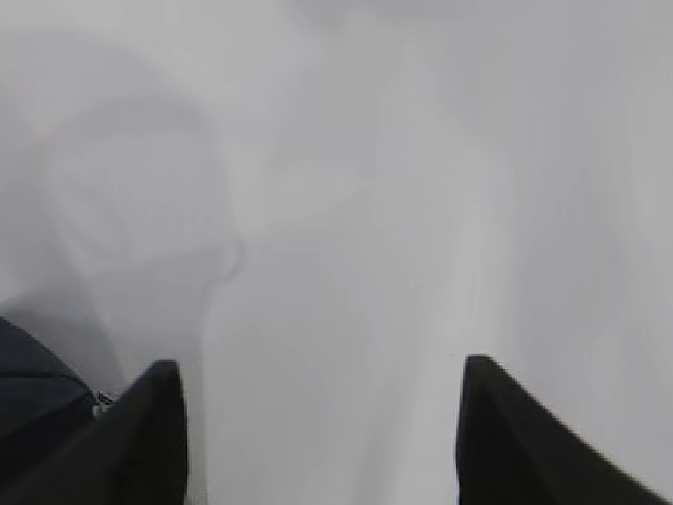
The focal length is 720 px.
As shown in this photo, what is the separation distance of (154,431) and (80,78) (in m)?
0.264

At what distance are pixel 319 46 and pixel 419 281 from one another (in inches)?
4.57

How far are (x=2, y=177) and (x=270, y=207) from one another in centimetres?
11.8

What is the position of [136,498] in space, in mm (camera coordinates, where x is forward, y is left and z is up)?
(93, 26, -32)

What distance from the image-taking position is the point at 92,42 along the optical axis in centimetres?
32.8

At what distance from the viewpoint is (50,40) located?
1.075ft

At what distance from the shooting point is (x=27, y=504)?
3.10 inches

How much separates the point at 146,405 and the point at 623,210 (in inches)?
10.90

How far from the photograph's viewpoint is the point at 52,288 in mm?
311

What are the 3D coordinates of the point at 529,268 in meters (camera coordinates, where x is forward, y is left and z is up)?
(0.323, -0.085, -0.007)

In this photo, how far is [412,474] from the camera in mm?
309

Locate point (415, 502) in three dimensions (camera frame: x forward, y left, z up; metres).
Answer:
(0.307, -0.033, -0.106)

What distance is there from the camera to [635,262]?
32.5 centimetres

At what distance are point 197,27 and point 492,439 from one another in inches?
10.89

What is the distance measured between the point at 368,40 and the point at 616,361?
18.0 centimetres

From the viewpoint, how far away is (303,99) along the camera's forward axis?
12.92 inches

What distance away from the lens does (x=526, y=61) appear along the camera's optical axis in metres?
0.334

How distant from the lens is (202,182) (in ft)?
1.055
